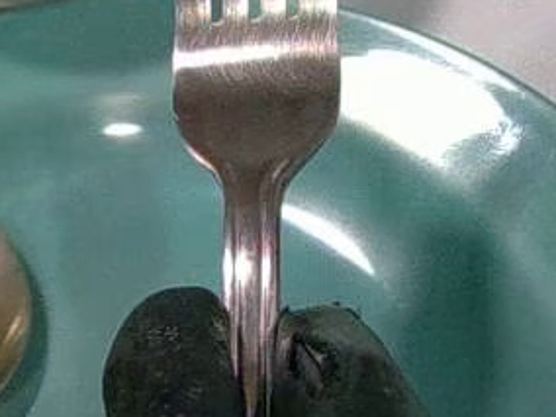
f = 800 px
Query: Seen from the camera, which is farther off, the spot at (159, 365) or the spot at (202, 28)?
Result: spot at (202, 28)
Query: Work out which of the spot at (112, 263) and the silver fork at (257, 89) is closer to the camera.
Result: silver fork at (257, 89)
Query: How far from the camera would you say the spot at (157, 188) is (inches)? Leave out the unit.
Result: 7.2
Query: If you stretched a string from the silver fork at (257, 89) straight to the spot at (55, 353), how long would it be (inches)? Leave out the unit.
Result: 2.9
